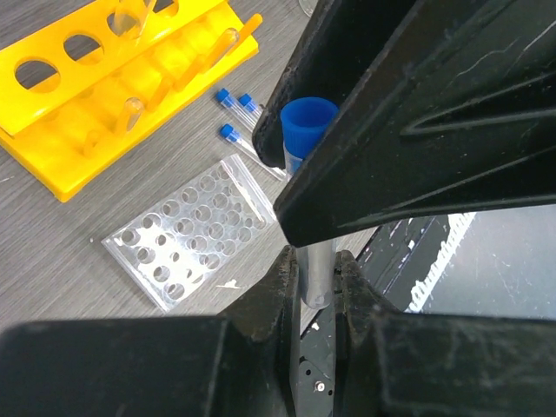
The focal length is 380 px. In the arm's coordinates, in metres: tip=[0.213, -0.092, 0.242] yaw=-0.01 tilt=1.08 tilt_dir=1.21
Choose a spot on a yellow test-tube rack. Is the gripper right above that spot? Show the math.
Yellow test-tube rack: at (70, 122)
Spot straight below the gripper: (184, 252)
Error right in the picture ≈ -0.093 m
Error up in the picture ≈ 0.101 m
Picture right, in the arm's axes = (cos(yaw), sin(yaw)) = (cos(-0.01), sin(-0.01)) = (1.000, -0.010)
Picture up, in the arm's axes = (-sin(yaw), cos(yaw)) = (0.010, 1.000)
Move = error right × picture right + error up × picture up = -0.093 × (1.000, -0.010) + 0.101 × (0.010, 1.000) = (-0.092, 0.102) m
New position = tip + move = (0.213, -0.092) + (-0.092, 0.102) = (0.121, 0.010) m
Length of the move = √((-0.092)² + 0.102²) = 0.137 m
Lined up (within 0.02 m)? 0.137 ≥ 0.02, so no
